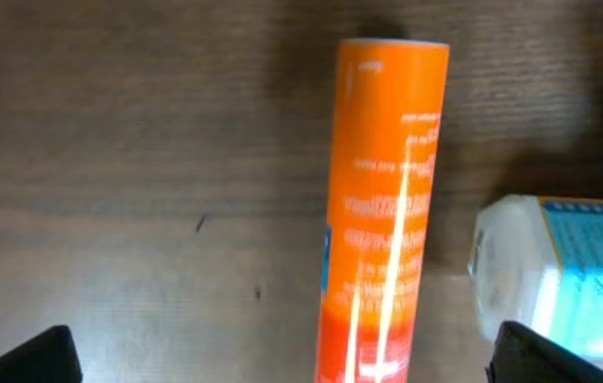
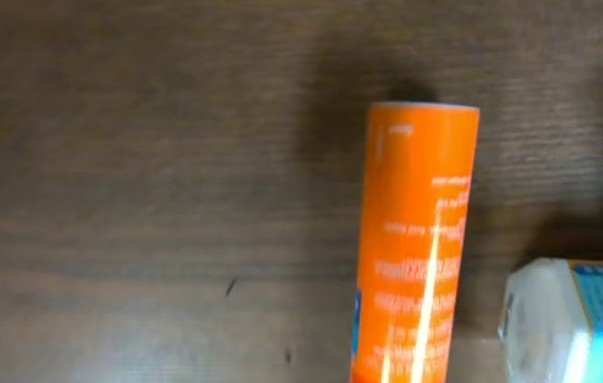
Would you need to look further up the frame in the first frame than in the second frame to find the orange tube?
yes
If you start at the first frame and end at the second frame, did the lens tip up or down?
up
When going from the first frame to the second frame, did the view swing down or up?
up
